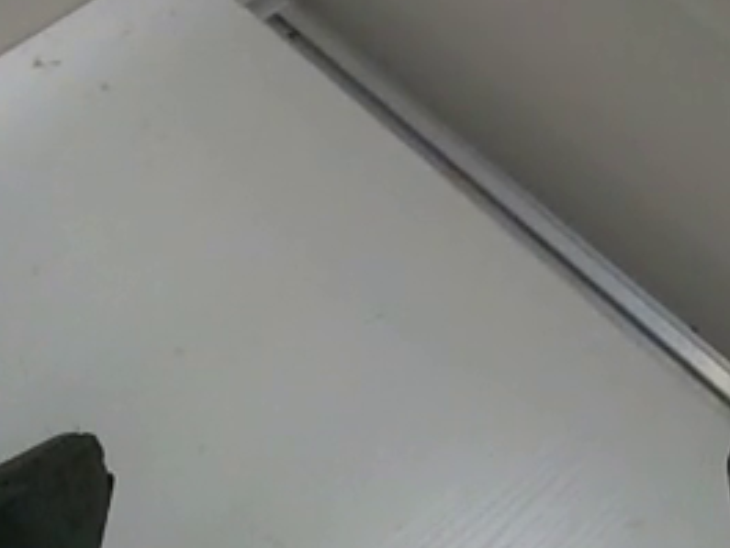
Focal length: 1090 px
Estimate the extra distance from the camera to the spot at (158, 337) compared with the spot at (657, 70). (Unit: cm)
8.9

